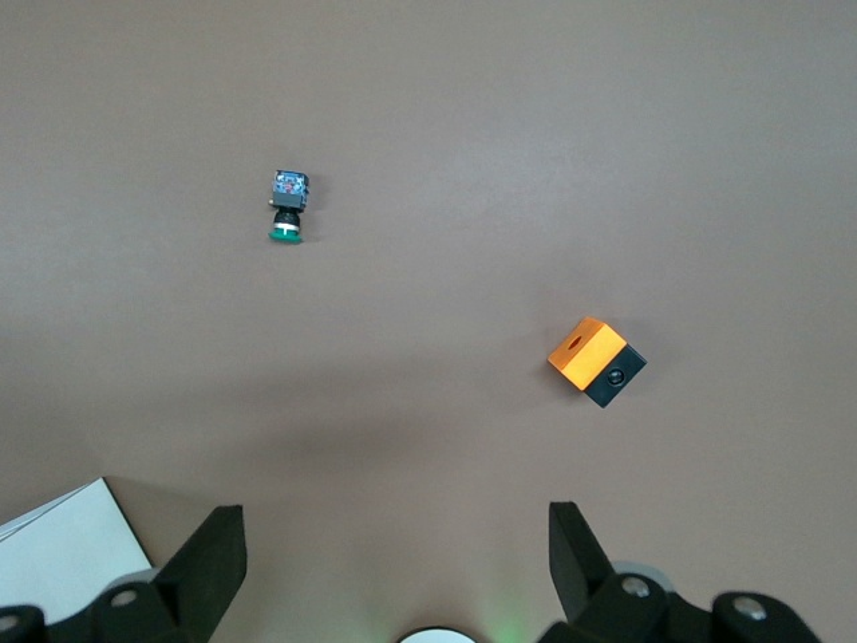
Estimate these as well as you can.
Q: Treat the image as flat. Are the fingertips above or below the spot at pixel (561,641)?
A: The fingertips appear above the spot at pixel (561,641) in the image.
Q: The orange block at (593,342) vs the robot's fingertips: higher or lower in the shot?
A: In the shot, the orange block at (593,342) appears higher than the robot's fingertips.
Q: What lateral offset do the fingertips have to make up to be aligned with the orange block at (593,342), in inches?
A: 7.5 in to the right, approximately.
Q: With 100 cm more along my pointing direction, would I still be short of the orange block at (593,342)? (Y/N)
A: N
